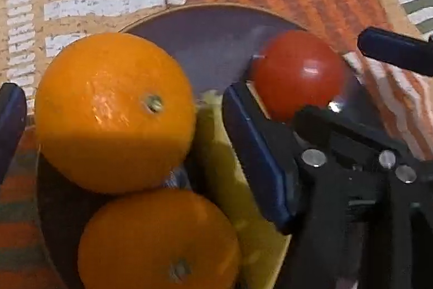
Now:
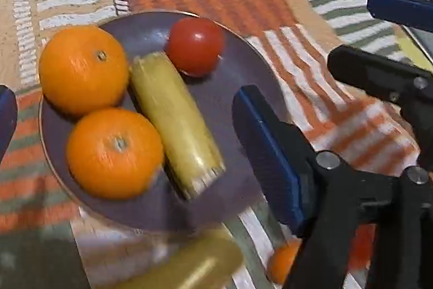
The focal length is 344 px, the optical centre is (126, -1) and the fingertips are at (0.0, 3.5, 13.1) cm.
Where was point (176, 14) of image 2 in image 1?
[255, 13]
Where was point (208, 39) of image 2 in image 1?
[323, 73]
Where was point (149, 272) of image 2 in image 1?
out of view
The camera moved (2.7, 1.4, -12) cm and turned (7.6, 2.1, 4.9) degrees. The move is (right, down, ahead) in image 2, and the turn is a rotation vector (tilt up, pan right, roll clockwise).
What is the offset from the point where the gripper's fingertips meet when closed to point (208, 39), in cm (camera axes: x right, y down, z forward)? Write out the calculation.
Same point in image 1: (323, 73)
Lens distortion: too large to triangulate
Depth by eye ≈ 26.6 cm
Right of the camera ≈ 6.5 cm
Down from the camera ≈ 3.1 cm
Offset = (right, down, depth) − fingertips = (6.5, 3.1, 26.6) − (0.0, 3.5, 13.1) = (6.5, -0.4, 13.5) cm
Is that point where the fingertips would close? no
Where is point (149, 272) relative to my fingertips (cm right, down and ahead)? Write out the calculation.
Same point in image 1: out of view, so can't triangulate
Depth by eye ≈ 15.4 cm
Right of the camera ≈ 1.3 cm
Down from the camera ≈ 15.9 cm
Offset = (right, down, depth) − fingertips = (1.3, 15.9, 15.4) − (0.0, 3.5, 13.1) = (1.3, 12.4, 2.3) cm
Is that point where the fingertips would close? no
